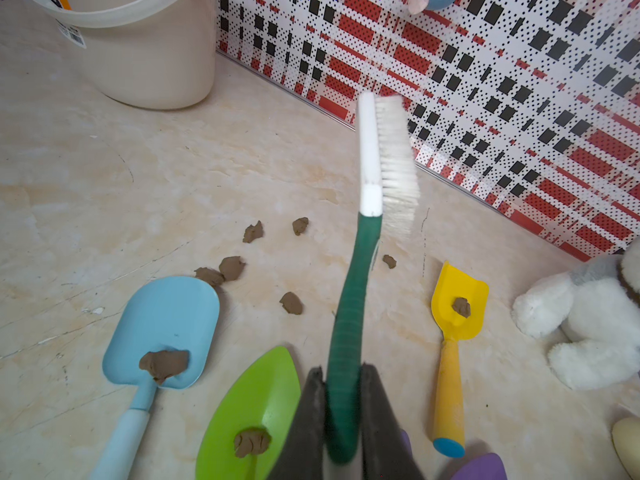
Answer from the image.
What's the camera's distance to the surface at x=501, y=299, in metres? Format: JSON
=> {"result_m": 0.370}
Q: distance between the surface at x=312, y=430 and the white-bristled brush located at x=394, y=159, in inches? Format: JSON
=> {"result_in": 4.3}
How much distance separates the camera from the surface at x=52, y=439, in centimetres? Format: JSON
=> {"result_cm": 19.2}
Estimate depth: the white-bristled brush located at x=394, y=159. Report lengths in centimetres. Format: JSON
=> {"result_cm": 13.0}
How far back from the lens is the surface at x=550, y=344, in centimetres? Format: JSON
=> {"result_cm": 34.4}
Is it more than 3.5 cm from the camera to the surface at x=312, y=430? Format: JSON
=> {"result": true}
